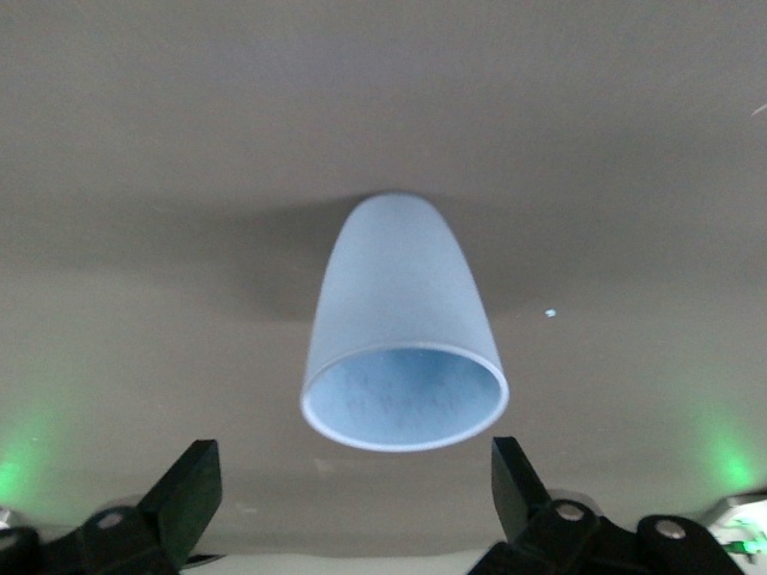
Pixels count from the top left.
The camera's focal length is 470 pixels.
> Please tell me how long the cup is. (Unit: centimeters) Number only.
11.5
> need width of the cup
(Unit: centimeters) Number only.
7.3
